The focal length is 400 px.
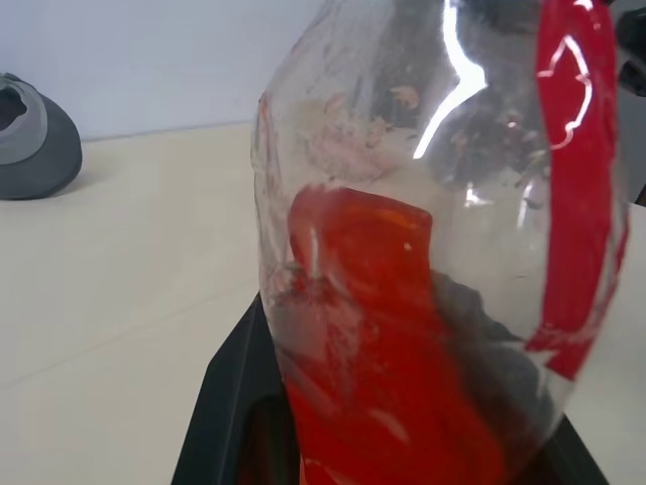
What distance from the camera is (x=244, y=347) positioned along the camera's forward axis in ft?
0.218

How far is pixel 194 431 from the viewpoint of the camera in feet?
0.191

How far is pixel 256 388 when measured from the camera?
61 millimetres

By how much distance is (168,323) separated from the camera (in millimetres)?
268

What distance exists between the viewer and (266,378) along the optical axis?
62 millimetres

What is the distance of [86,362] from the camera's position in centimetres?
23.4

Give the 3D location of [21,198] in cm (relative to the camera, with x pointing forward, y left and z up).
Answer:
(38.9, 29.6, 4.6)

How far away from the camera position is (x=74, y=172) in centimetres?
41.1

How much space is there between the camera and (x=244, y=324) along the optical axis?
7.2 centimetres

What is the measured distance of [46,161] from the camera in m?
0.386
